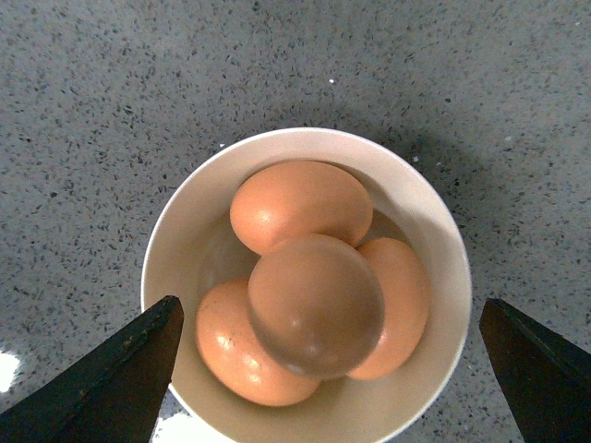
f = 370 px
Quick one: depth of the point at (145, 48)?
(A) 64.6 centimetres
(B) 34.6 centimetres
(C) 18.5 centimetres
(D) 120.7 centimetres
(C) 18.5 centimetres
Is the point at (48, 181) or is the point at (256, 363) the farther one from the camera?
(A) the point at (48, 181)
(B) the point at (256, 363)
(A) the point at (48, 181)
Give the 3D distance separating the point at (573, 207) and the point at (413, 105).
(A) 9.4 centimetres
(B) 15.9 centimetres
(A) 9.4 centimetres
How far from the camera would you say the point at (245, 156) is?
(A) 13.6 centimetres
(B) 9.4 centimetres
(A) 13.6 centimetres
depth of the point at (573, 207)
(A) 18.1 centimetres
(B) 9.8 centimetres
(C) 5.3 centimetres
(A) 18.1 centimetres
